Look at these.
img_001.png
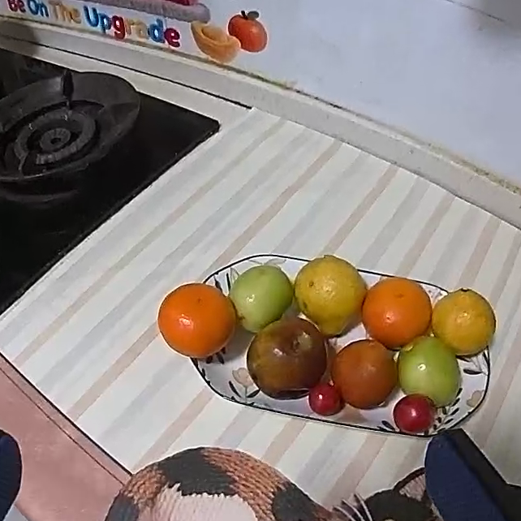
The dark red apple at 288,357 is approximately 6.5 centimeters in width.
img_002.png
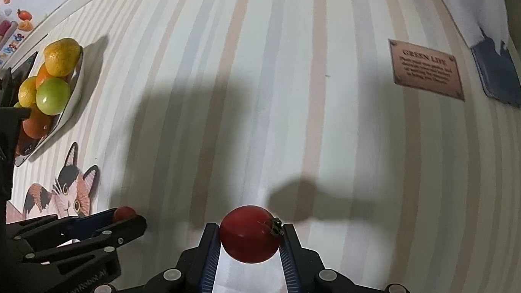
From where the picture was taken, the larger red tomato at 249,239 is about 11.0 centimeters away.
